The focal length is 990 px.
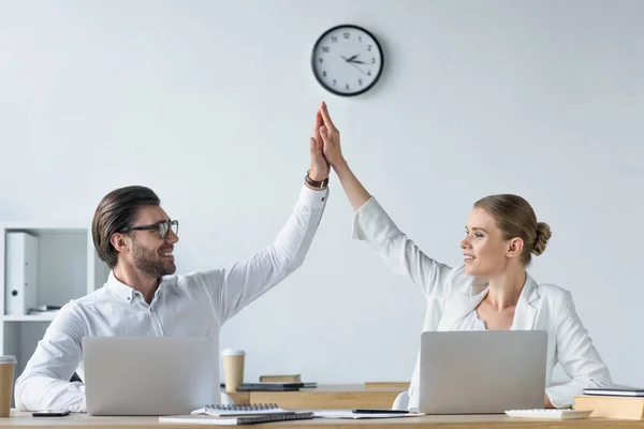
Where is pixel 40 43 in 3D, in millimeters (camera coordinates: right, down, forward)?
(-1305, -793, 4566)

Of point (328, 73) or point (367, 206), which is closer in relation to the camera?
point (367, 206)

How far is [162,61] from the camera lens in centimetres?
458

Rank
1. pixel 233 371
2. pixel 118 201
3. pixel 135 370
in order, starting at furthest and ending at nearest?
pixel 233 371 > pixel 118 201 > pixel 135 370

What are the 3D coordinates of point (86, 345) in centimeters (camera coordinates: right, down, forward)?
(-53, 29, 220)

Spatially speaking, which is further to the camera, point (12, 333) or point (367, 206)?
point (12, 333)

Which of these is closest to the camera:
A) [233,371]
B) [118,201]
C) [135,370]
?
[135,370]

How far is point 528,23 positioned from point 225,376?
2191 mm

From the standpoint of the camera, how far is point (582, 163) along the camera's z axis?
466 centimetres

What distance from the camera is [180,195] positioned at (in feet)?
14.9

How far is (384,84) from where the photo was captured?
183 inches

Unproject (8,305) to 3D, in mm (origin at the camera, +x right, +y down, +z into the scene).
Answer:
(-1323, 382, 4152)

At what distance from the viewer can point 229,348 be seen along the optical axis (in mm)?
4504

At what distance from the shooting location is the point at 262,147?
457 cm

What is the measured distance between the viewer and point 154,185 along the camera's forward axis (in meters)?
4.54

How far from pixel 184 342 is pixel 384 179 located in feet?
8.13

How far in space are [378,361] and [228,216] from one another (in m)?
0.97

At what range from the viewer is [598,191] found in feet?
15.3

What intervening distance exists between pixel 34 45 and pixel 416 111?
71.0 inches

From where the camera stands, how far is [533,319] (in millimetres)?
2836

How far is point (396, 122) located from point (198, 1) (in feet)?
3.57

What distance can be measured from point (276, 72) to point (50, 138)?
1083 mm
